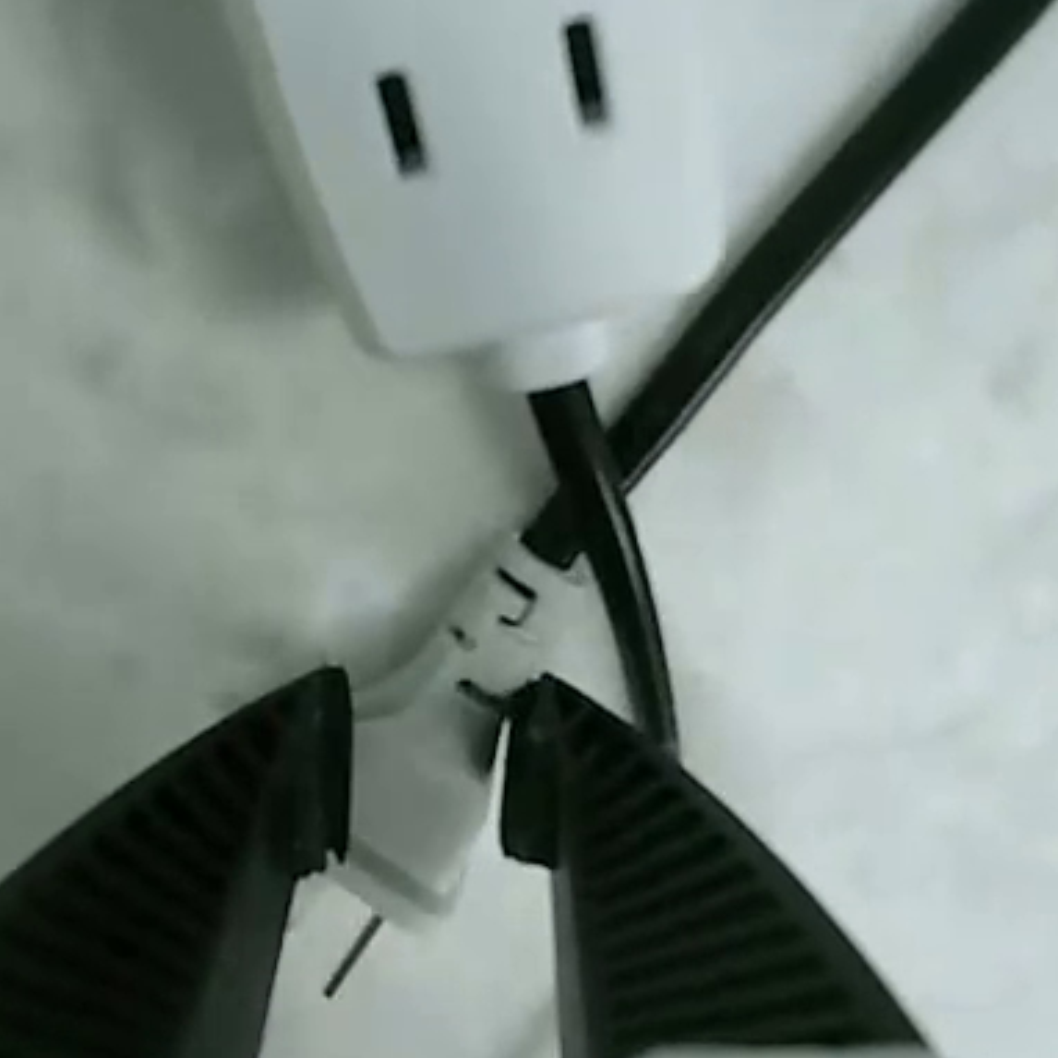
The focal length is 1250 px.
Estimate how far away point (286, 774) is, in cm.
10.9
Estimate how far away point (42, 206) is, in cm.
8.8
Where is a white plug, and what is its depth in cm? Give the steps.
Position in the image: (480, 67)
Opposite edges: (272, 142), (710, 142)
Span in pixels = 710 - 272 = 438 px
Actual span ~ 3.0 cm
Distance from the camera = focal length * actual span / span in pixels = 1250 * 3.0 / 438 = 8.6 cm
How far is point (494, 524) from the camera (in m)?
0.10
